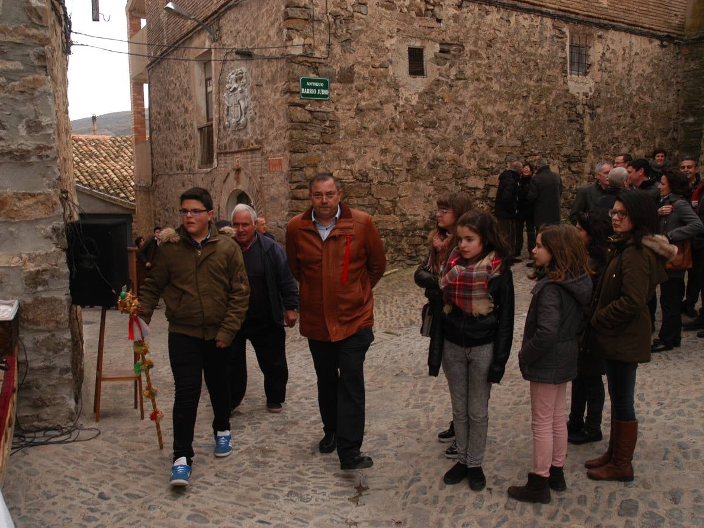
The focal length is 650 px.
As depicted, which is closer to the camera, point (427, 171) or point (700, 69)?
point (427, 171)

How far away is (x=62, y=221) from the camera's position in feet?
15.2

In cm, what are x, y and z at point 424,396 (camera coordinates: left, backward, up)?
(-60, -538, -110)

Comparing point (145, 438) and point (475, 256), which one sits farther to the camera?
point (145, 438)

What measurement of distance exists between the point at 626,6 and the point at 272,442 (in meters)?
12.4

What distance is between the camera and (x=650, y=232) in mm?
3606

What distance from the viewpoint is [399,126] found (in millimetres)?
10932

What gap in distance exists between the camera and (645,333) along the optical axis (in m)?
3.55

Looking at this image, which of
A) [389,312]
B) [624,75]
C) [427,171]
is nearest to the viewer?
[389,312]

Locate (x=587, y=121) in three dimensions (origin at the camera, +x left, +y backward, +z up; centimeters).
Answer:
(-476, -1298, 289)

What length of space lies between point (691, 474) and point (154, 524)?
2.95m

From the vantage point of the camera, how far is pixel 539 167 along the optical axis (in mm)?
10067

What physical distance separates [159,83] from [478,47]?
8450mm

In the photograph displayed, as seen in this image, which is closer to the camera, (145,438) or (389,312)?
(145,438)

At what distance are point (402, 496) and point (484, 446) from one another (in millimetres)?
562

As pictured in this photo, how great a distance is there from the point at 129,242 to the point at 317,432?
18.7 meters

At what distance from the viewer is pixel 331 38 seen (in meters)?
10.2

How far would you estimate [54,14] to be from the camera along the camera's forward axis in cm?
542

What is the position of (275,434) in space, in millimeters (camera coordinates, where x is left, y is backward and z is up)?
(569, -4824, -1262)

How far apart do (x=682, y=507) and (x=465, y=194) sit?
6.92 ft

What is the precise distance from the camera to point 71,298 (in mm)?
4795

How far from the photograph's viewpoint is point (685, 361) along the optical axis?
5.36m

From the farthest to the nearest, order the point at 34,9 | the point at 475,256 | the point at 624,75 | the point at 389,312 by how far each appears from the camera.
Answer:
the point at 624,75
the point at 389,312
the point at 34,9
the point at 475,256
